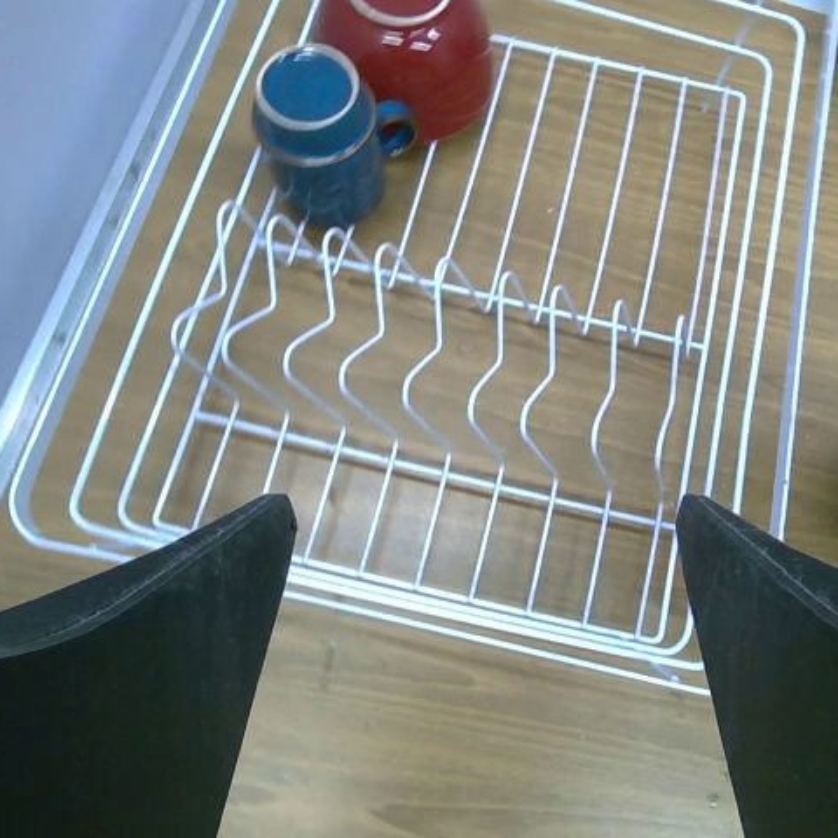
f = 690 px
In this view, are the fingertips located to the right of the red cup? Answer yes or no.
Yes
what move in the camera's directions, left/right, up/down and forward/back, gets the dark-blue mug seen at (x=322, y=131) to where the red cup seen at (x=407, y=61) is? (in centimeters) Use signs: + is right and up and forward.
+3.5, +6.1, +4.8
